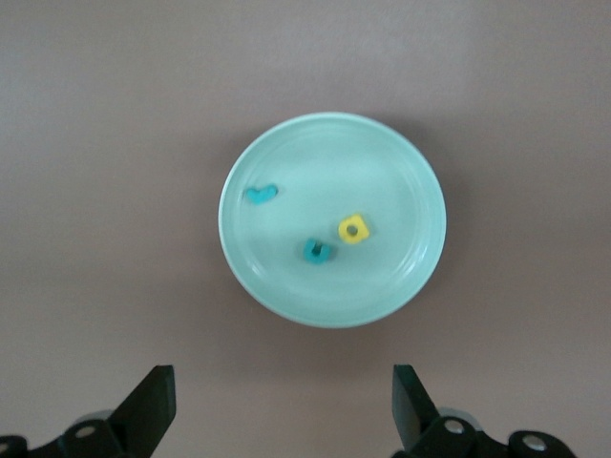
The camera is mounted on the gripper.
Width across the green plate located at column 382, row 161, please. Answer in centimeters. A rough figure will do.
Approximately 20cm.
Please tell me the depth of the green plate located at column 382, row 161 as seen from the camera. Answer in centimeters. A rough figure will do.
Roughly 31cm.
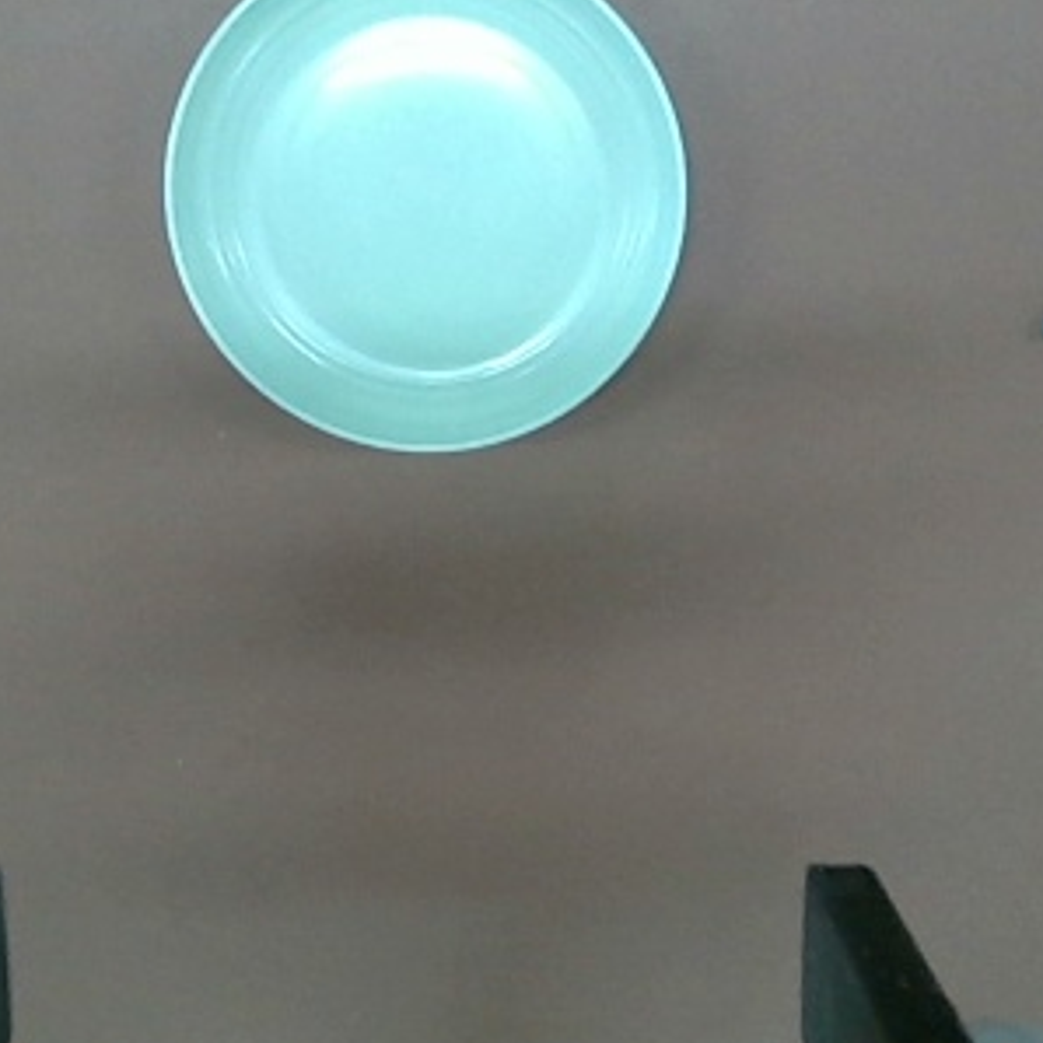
Please tell me the depth of the green plate located at column 425, row 187 as seen from the camera. Answer in centimeters. A rough figure will do.
Roughly 53cm.
